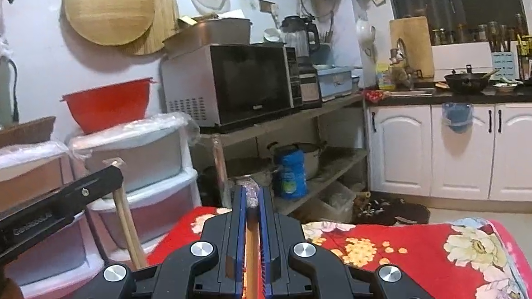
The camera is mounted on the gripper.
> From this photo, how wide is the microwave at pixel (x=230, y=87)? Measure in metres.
Probably around 0.278 metres.
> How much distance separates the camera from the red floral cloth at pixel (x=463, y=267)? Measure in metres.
0.326 metres, roughly.
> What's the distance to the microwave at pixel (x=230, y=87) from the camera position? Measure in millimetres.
Its depth is about 888 millimetres.
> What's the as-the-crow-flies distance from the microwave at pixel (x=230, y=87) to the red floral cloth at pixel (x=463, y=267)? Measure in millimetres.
Close to 799 millimetres.
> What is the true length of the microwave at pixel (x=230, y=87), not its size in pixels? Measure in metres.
Looks like 0.557 metres.
